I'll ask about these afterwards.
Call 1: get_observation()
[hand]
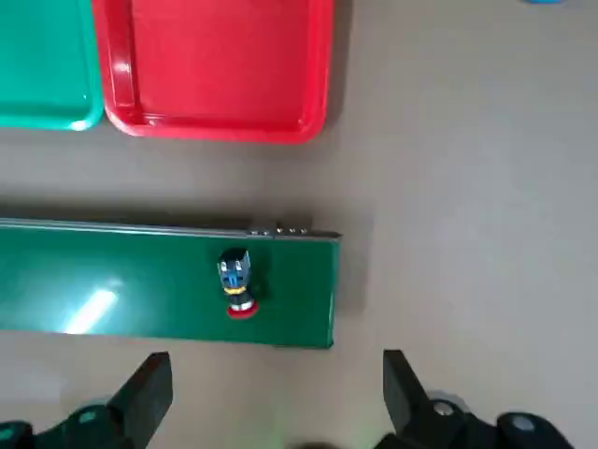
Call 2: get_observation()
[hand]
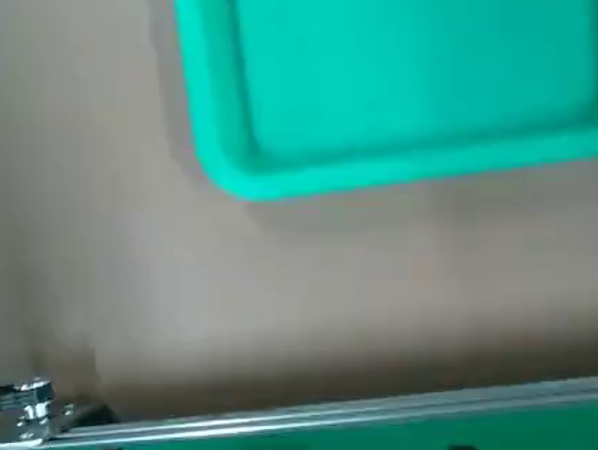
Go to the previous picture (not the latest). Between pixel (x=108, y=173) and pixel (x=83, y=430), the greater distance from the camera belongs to pixel (x=108, y=173).
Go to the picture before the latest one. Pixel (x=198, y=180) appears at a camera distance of 484 millimetres.
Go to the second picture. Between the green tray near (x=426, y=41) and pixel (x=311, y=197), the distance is 113 millimetres.
